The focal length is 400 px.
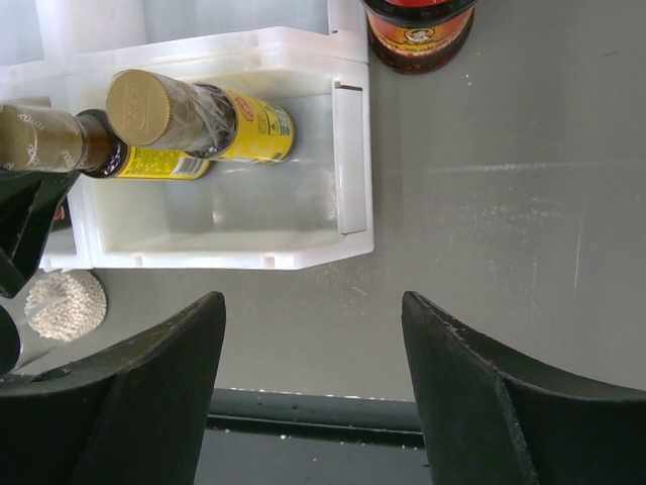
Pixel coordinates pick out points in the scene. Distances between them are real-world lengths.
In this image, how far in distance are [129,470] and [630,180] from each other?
1.014 feet

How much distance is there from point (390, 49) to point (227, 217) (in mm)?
171

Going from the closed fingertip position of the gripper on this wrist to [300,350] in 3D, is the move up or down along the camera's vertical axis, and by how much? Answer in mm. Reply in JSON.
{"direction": "down", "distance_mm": 66}

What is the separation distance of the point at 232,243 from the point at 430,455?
7.71 inches

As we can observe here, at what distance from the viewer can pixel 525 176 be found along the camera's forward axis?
0.267 meters

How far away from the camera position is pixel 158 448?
0.282 ft

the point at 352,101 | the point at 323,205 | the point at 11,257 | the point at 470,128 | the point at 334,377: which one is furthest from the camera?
the point at 334,377

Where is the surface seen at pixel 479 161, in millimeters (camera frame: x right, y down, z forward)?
(108, -58, 272)

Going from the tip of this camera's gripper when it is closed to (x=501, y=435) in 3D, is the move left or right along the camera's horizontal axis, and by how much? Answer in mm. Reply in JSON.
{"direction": "right", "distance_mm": 35}

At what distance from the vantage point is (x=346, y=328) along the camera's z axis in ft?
1.034

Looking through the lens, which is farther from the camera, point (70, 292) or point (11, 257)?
point (70, 292)

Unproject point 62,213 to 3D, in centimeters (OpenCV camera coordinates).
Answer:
(-18.7, -2.3, 28.1)

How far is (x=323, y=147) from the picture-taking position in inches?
11.43

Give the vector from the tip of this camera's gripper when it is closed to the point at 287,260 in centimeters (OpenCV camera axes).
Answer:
(-1.7, -1.2, 8.1)

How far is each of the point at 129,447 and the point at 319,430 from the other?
29.4 centimetres

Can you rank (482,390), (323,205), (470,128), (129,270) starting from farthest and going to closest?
(129,270) > (323,205) > (470,128) > (482,390)

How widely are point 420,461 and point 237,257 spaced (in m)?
0.230

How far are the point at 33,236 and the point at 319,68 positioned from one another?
183 millimetres

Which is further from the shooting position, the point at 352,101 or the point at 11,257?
the point at 352,101

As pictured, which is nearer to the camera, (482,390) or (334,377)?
(482,390)

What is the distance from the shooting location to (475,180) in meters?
0.274

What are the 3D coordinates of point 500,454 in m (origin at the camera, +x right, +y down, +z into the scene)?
(0.031, 0.037, 0.069)

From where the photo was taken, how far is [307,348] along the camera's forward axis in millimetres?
325

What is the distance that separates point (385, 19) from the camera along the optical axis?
176 mm

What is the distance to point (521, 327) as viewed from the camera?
28.6 centimetres

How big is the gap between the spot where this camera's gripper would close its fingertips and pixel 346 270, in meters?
0.159

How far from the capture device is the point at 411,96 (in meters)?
0.273
